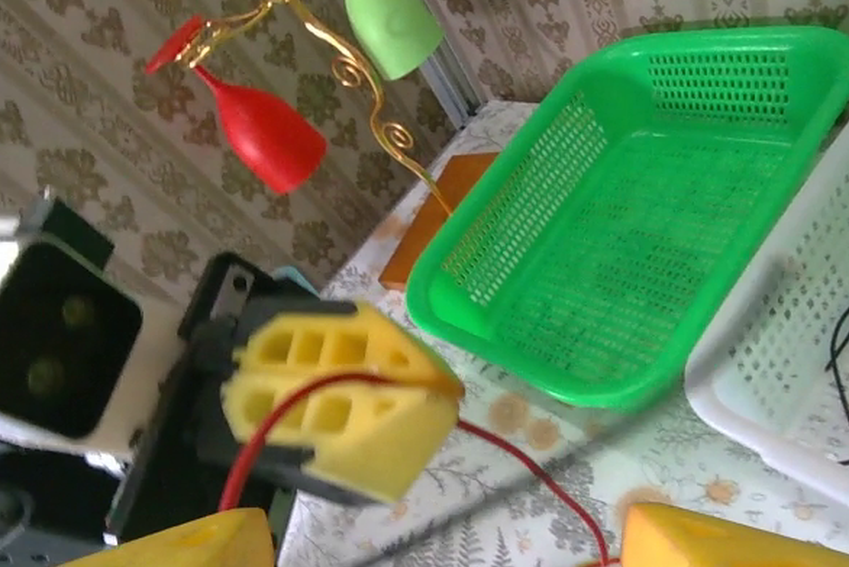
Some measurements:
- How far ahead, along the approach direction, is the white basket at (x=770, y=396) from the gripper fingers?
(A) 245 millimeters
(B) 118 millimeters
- (A) 245 millimeters
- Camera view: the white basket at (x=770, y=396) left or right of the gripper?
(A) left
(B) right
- (B) right
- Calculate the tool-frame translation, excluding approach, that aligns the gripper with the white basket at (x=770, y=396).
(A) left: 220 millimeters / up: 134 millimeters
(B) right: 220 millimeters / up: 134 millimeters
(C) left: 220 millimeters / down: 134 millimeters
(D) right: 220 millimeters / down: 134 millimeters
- (D) right: 220 millimeters / down: 134 millimeters
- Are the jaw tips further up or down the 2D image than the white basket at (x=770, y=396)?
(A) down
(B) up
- (A) down
